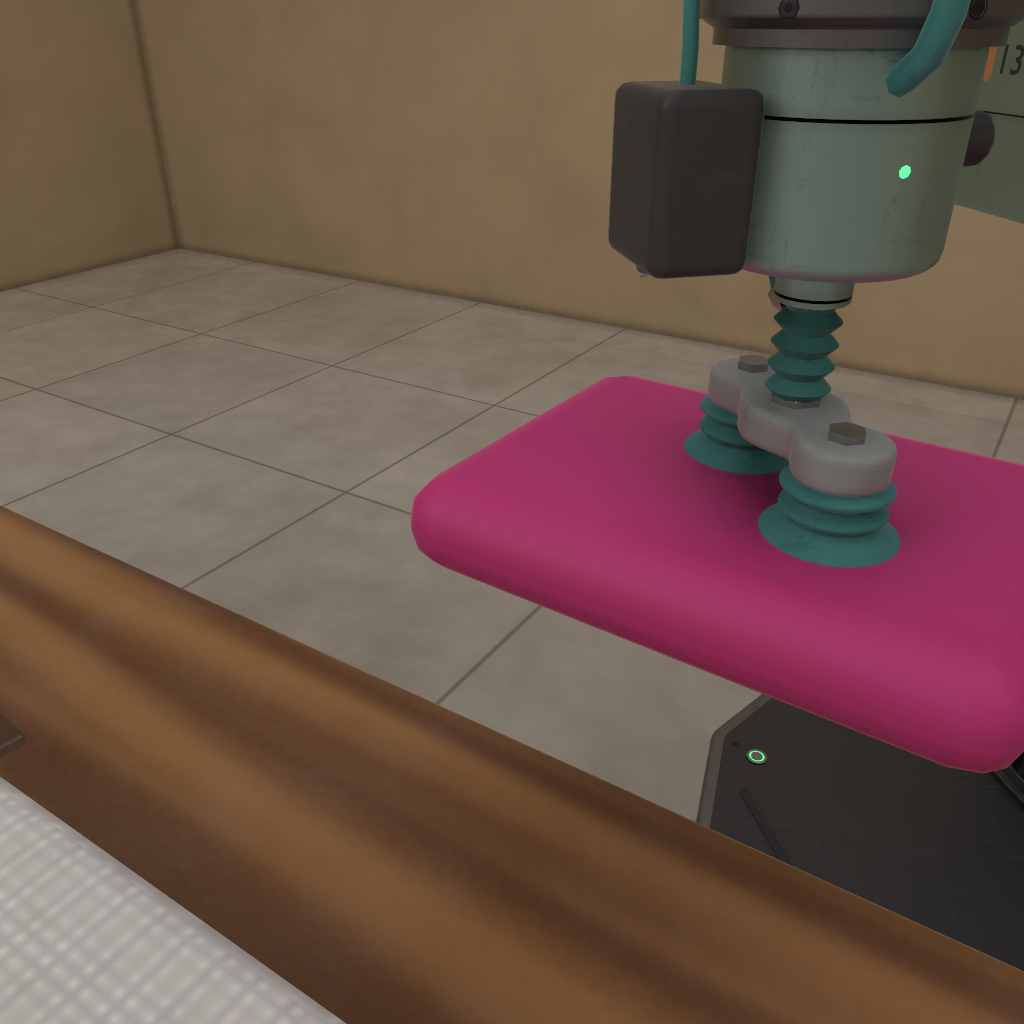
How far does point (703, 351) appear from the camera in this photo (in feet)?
9.231

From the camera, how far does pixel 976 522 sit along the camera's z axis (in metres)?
0.218

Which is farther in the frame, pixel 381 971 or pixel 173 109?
pixel 173 109

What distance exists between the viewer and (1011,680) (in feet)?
0.560

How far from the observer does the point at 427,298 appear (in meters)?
3.364

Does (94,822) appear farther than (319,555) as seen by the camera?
No

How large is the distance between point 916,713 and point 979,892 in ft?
2.491

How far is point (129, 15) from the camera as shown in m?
3.639

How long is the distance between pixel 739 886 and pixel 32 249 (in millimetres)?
4010

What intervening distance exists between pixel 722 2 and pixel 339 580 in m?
1.579

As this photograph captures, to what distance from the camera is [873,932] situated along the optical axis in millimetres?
263

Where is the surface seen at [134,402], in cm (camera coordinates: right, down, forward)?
(-105.4, -30.6, 247.9)

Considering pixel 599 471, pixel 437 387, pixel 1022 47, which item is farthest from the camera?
pixel 437 387

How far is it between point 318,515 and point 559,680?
736 millimetres

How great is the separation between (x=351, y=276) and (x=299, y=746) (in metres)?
3.489

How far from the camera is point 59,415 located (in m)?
2.403

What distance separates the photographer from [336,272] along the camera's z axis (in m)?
3.647

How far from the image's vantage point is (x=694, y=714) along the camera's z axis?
1.360 m

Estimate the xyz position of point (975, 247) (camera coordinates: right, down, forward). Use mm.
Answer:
(1229, -701, 2355)

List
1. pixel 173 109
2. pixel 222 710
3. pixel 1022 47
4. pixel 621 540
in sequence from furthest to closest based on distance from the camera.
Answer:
pixel 173 109
pixel 1022 47
pixel 222 710
pixel 621 540

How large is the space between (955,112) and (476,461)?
0.139m

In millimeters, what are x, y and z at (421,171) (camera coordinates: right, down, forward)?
(-327, -1232, 3213)
